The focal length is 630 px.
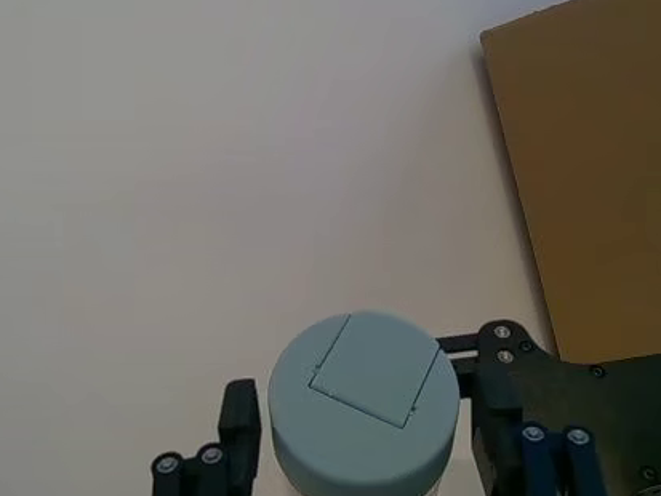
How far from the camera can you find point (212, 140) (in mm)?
558

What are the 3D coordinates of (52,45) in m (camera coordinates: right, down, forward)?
(-0.206, -0.149, 0.455)

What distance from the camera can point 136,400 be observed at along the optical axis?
19.96 inches

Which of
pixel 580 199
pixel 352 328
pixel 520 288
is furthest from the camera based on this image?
pixel 520 288

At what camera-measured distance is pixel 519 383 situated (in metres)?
0.224

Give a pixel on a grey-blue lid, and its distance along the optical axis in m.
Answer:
(359,407), 0.172 m

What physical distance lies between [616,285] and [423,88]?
1.206 ft

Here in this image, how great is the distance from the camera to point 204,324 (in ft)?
1.813

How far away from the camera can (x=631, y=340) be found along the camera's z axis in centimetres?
85.4

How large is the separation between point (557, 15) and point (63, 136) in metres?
0.580

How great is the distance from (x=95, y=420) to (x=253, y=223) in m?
0.212

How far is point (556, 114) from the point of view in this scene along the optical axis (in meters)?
0.783

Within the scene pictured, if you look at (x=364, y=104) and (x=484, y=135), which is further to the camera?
(x=484, y=135)

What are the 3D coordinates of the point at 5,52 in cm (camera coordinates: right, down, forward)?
(-22.9, -13.8, 43.4)

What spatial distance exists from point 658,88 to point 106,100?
0.603 m

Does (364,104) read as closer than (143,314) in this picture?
No

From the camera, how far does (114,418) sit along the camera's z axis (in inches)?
19.45

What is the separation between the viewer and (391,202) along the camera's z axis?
72.5cm
